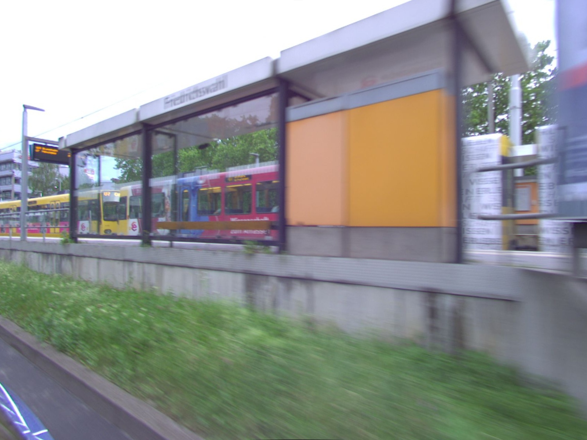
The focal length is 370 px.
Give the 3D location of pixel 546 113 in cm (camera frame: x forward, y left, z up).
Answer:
(239, -168, 69)

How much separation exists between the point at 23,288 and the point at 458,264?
692cm

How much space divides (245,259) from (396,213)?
229 centimetres

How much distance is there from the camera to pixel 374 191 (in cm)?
404

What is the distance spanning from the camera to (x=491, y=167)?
11.1ft

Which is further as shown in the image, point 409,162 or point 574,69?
point 409,162

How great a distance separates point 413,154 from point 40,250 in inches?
424

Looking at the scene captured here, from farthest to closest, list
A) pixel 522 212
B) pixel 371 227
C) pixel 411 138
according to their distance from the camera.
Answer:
1. pixel 371 227
2. pixel 411 138
3. pixel 522 212

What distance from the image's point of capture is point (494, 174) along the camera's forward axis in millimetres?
3328

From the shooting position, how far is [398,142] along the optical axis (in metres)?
3.88

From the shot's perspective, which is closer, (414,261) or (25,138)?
(414,261)

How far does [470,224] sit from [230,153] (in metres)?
37.2

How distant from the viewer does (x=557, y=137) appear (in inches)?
93.3

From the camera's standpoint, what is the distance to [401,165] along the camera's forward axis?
383 cm

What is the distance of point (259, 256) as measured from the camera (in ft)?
16.7

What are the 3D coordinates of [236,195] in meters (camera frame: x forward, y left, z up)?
(17.23, 2.66, 1.11)

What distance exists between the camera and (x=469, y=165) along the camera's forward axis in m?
3.40

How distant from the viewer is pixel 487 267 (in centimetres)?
324

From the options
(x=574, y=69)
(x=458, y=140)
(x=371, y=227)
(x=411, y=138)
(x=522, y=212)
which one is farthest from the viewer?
(x=371, y=227)

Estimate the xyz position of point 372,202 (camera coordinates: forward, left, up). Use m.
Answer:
(4.04, -0.87, 0.19)

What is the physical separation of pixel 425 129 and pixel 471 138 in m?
0.45

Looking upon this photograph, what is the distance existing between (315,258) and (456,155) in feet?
6.33

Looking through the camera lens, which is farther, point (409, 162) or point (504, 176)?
point (409, 162)
